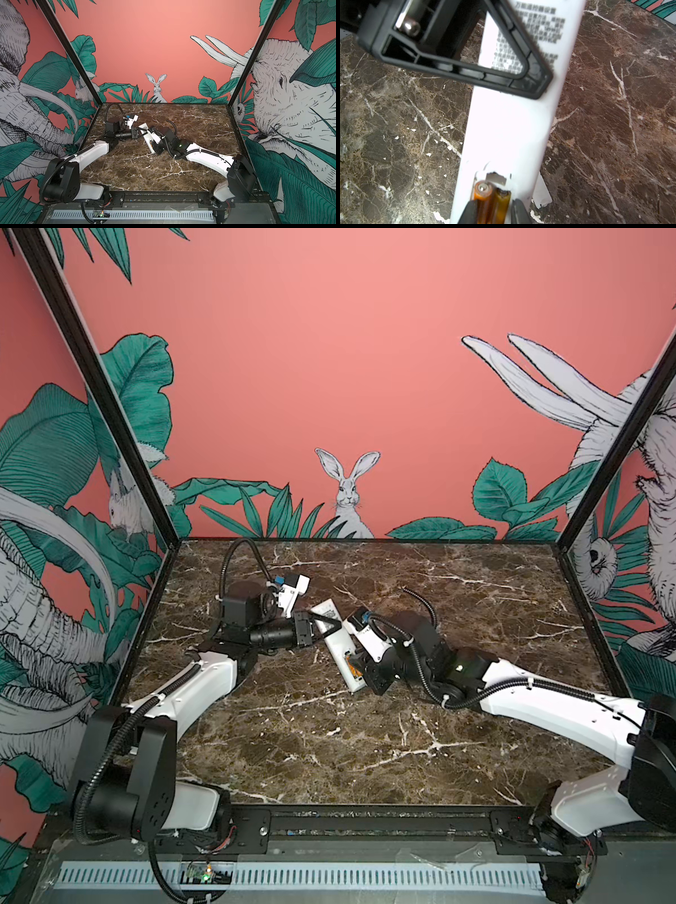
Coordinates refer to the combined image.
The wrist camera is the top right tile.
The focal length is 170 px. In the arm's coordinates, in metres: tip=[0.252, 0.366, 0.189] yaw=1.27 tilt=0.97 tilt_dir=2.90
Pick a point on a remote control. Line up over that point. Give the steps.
Remote control: pixel (517, 125)
Where the gripper would land: (491, 208)
Gap right in the image ≈ 0.017 m
Gap up in the image ≈ 0.038 m
Image right, in the arm's axes = (cos(yaw), sin(yaw)) = (cos(1.27), sin(1.27)) = (0.296, 0.955)
Image up, in the arm's axes = (-sin(yaw), cos(yaw)) = (-0.955, 0.296)
Move = gap right × image right + gap up × image up = 0.017 × (0.296, 0.955) + 0.038 × (-0.955, 0.296) = (-0.031, 0.027) m
Goal = tip + move = (0.252, 0.366) + (-0.031, 0.027) = (0.221, 0.393) m
Length of the move = √((-0.031)² + 0.027²) = 0.041 m
Lined up before moving (within 0.02 m)? 0.041 ≥ 0.02, so no
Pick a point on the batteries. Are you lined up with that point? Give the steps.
Batteries: pixel (483, 194)
Where the gripper would land: (491, 208)
Gap right in the image ≈ -0.004 m
Gap up in the image ≈ 0.006 m
Image right, in the arm's axes = (cos(yaw), sin(yaw)) = (cos(1.27), sin(1.27)) = (0.296, 0.955)
Image up, in the arm's axes = (-sin(yaw), cos(yaw)) = (-0.955, 0.296)
Move = gap right × image right + gap up × image up = -0.004 × (0.296, 0.955) + 0.006 × (-0.955, 0.296) = (-0.007, -0.002) m
Goal = tip + move = (0.252, 0.366) + (-0.007, -0.002) = (0.245, 0.364) m
Length of the move = √((-0.007)² + (-0.002)²) = 0.007 m
Lined up (within 0.02 m)? 0.007 < 0.02, so yes
